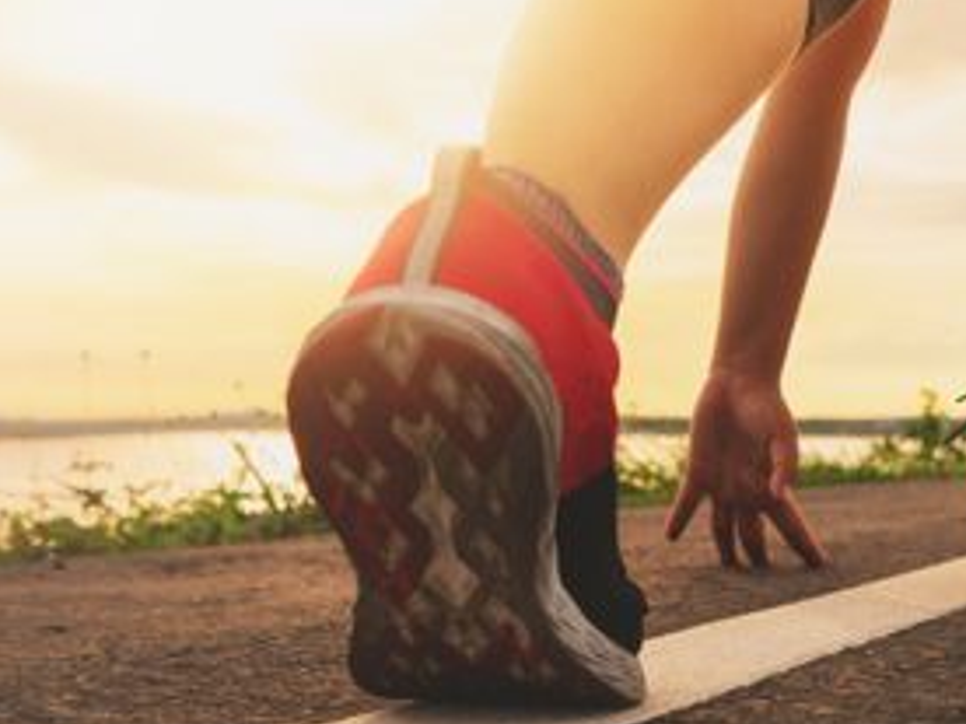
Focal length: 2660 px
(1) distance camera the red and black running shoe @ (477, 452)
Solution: ~1072 mm
